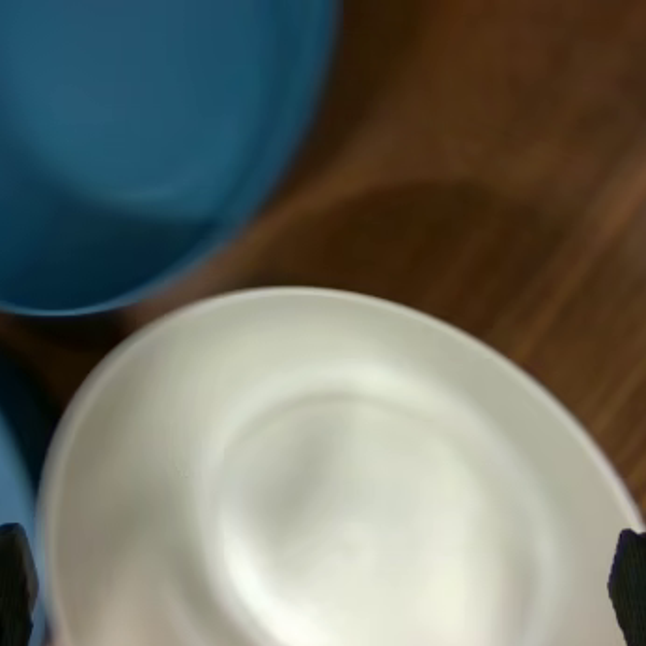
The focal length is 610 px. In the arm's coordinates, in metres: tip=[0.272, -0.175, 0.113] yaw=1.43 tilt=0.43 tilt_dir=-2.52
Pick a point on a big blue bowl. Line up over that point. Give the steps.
Big blue bowl: pixel (71, 131)
Where the gripper would land: (446, 397)
Offset right in the image ≈ -0.162 m
Offset up in the image ≈ 0.100 m
Image right, in the arm's axes = (cos(yaw), sin(yaw)) = (cos(1.43), sin(1.43)) = (0.140, 0.990)
Image up, in the arm's axes = (-sin(yaw), cos(yaw)) = (-0.990, 0.140)
Move = offset right * image right + offset up * image up = -0.162 * (0.140, 0.990) + 0.100 * (-0.990, 0.140) = (-0.122, -0.146) m
Goal = tip + move = (0.272, -0.175) + (-0.122, -0.146) = (0.150, -0.321) m
Distance to move = sqrt((-0.122)^2 + (-0.146)^2) = 0.190 m
Lined up before the move (within 0.02 m)? 0.190 >= 0.02, so no
